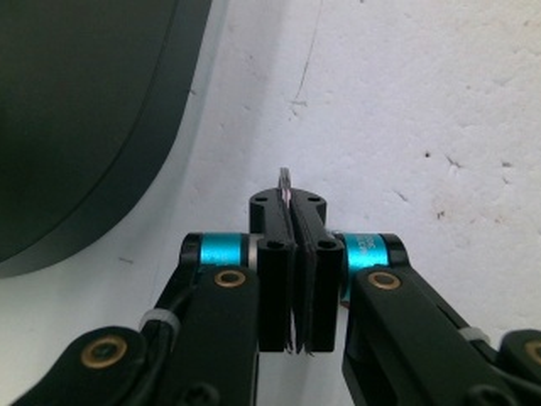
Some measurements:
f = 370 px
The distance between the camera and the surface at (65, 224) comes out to 9.8 centimetres.
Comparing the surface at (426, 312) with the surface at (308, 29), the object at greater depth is the surface at (308, 29).
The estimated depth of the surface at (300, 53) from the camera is 13.2 centimetres.
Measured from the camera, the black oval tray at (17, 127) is 13.0 centimetres away.
